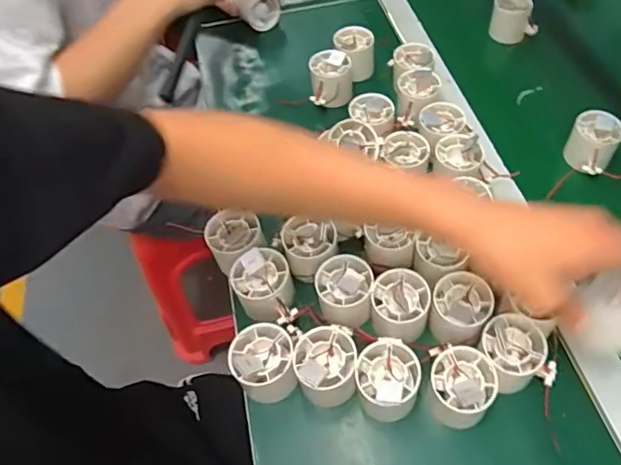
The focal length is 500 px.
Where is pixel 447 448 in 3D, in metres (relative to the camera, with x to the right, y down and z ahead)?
(0.132, 0.205, 0.476)

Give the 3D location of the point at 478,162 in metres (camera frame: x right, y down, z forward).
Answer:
(0.186, -0.077, 0.533)

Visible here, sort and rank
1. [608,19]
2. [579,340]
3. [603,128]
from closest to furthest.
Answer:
[579,340] < [603,128] < [608,19]

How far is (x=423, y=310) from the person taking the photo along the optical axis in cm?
44.9

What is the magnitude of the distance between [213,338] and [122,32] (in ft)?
2.486

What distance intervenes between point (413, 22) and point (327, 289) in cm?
46.7

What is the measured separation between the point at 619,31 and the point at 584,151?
1.280 ft

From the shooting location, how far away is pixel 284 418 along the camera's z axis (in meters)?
0.469

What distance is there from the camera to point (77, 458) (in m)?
0.381

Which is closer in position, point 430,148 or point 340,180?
point 340,180

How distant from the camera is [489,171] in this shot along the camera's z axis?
55.2 centimetres

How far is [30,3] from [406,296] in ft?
1.500

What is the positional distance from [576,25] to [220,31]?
1.950 ft

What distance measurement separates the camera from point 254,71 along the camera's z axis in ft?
2.392

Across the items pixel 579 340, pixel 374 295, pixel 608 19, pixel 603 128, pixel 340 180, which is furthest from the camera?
pixel 608 19

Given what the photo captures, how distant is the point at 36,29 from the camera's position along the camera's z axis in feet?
1.720

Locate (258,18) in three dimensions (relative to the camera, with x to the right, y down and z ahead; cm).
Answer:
(-7.5, -32.7, 76.8)

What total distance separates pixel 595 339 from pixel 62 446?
39.5cm

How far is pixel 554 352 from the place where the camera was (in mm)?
433

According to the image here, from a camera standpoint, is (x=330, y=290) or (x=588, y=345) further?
(x=330, y=290)

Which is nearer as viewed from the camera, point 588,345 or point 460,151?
point 588,345

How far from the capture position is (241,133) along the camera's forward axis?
14.12 inches

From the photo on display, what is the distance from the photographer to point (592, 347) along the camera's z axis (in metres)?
0.387
